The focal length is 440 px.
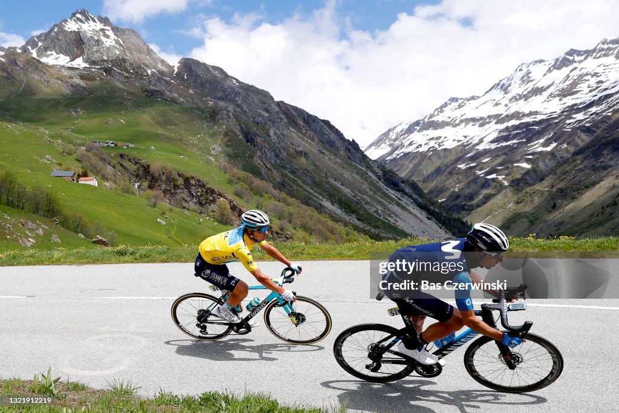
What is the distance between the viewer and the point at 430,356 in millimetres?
6121

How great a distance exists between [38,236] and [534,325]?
228 ft

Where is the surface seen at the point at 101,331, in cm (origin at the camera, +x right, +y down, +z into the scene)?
(-415, 250, 878)

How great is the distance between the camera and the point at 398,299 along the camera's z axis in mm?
6340

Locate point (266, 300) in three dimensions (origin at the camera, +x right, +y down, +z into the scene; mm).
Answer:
(-806, 1747, 8188)

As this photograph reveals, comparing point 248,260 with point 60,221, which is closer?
point 248,260

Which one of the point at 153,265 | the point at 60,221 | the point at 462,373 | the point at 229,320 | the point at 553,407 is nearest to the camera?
the point at 553,407

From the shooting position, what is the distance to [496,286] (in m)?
6.29

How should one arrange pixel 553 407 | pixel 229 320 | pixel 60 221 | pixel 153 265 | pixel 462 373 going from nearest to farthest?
1. pixel 553 407
2. pixel 462 373
3. pixel 229 320
4. pixel 153 265
5. pixel 60 221

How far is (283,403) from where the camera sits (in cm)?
581

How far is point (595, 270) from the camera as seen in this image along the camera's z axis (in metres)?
11.6

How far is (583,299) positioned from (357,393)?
648 cm

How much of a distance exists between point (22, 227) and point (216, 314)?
2629 inches

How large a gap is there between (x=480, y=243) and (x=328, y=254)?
1068cm

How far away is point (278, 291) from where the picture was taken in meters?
7.64

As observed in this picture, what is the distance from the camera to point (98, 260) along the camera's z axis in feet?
54.5

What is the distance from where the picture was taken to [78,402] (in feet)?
18.4

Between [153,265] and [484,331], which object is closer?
[484,331]

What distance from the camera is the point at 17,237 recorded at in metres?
58.7

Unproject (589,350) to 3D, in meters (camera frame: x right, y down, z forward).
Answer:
(4.56, 2.34, 7.14)

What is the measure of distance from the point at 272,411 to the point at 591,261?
36.9 ft

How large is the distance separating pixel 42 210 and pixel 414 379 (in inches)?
3436

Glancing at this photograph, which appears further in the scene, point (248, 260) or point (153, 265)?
point (153, 265)
